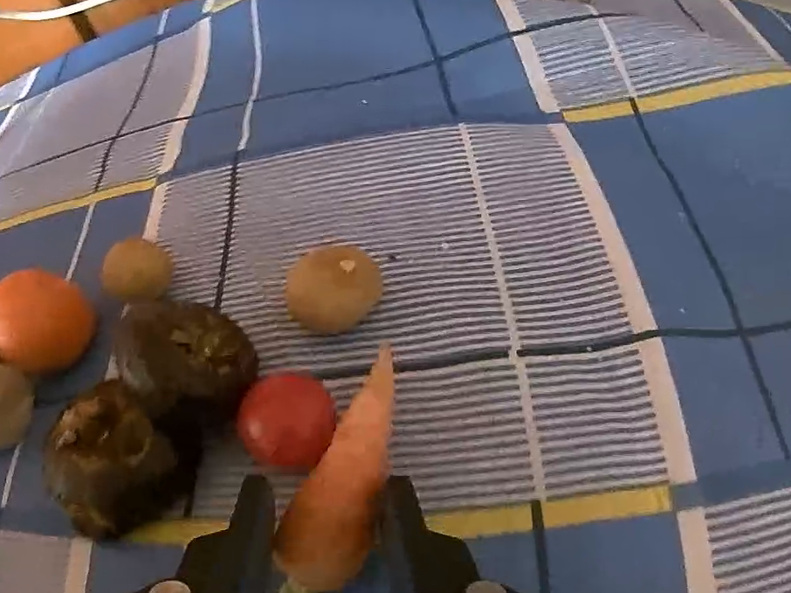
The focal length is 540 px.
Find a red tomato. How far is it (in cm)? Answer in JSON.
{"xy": [285, 423], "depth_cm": 13.0}
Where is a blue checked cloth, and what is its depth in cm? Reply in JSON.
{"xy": [698, 237], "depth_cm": 14.8}
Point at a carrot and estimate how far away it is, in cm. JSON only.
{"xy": [325, 537], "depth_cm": 11.3}
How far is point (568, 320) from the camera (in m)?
0.146
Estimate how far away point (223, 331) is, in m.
0.147
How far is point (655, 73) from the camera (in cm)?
17.2
